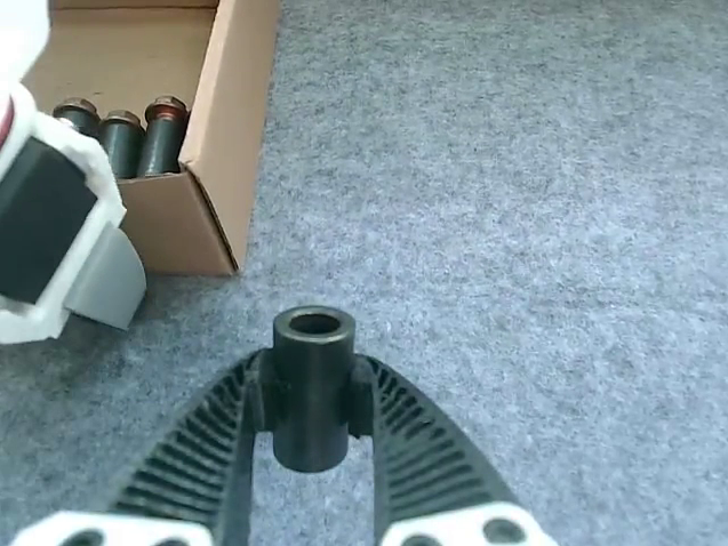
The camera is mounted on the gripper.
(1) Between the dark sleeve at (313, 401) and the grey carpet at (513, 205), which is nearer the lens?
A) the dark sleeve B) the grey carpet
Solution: A
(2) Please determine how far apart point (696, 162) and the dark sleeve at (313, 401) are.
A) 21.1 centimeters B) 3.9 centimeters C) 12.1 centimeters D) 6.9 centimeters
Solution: A
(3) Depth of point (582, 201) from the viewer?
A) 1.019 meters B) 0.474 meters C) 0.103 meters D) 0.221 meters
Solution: D
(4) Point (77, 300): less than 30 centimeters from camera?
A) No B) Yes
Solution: B
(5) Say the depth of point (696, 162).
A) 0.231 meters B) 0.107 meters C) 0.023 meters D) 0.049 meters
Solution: A
